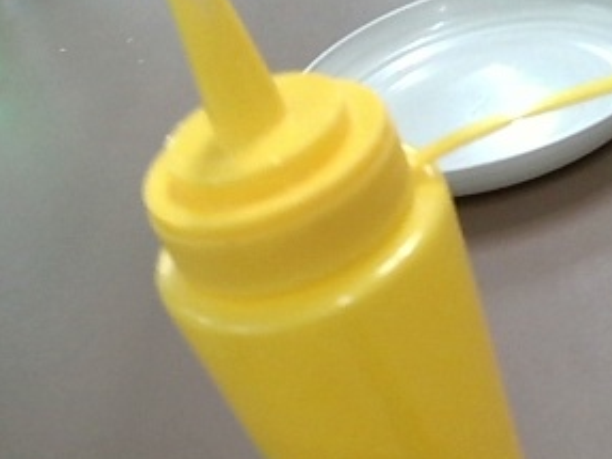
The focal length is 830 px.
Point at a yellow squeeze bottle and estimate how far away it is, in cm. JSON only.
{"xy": [316, 282], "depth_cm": 10.6}
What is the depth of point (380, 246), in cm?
10.8
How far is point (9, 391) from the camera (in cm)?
35.2
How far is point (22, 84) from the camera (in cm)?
65.5
